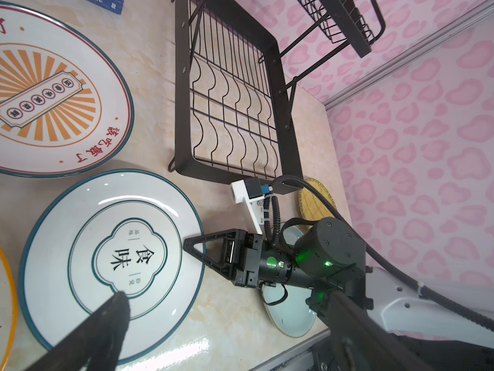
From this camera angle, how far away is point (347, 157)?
881 mm

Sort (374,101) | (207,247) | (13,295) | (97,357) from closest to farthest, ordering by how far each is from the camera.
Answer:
(97,357) < (13,295) < (207,247) < (374,101)

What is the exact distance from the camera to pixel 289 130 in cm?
51.1

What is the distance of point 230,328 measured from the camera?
0.325 meters

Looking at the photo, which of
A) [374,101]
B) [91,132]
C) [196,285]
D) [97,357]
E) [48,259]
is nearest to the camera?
[97,357]

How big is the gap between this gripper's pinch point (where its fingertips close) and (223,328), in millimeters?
274

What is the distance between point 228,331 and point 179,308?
0.309 feet

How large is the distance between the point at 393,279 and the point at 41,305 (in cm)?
40.2

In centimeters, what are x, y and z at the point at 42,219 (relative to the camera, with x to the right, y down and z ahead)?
(-20.3, 3.1, 18.5)

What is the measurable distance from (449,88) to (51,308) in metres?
1.031

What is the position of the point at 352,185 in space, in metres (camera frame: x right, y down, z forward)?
(0.403, 0.000, 0.853)

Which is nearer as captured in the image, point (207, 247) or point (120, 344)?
point (120, 344)

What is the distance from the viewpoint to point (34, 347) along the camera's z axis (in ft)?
0.571

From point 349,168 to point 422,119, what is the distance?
0.823 feet

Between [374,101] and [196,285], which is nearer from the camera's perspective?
[196,285]

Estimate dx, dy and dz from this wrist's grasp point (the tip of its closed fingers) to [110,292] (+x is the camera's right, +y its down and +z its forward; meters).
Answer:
(-0.149, 0.066, 0.133)

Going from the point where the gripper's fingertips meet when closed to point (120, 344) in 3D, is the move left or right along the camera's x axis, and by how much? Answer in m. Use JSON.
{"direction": "left", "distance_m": 0.042}

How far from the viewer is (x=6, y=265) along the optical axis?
161mm

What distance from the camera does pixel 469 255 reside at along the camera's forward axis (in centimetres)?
62.6

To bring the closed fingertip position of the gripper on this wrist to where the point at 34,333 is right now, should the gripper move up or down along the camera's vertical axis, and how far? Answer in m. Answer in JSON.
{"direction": "down", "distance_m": 0.071}

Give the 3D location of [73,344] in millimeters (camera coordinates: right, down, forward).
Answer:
(-55, 47, 60)

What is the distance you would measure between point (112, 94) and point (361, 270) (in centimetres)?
38.7

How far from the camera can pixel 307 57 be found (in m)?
0.720

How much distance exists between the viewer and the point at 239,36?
0.582m

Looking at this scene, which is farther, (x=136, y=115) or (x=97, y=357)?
(x=136, y=115)

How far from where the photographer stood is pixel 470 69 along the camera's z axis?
67.2 cm

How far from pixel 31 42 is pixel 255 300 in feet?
1.564
